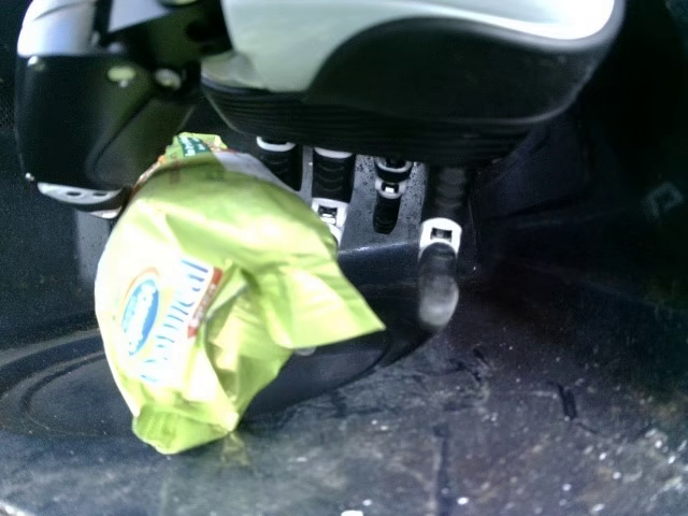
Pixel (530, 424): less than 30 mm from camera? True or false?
false
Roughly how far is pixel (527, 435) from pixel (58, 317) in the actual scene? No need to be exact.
That's roughly 289 mm.
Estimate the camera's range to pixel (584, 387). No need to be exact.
62 mm.
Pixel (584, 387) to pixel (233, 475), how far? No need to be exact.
Estimated: 63 mm.
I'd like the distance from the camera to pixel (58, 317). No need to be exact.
Approximately 219 mm.
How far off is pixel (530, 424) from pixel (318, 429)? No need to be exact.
That's roughly 39 mm.
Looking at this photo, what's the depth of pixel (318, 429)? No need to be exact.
Around 70 mm.
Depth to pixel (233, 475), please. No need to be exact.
Roughly 55 mm from the viewpoint.
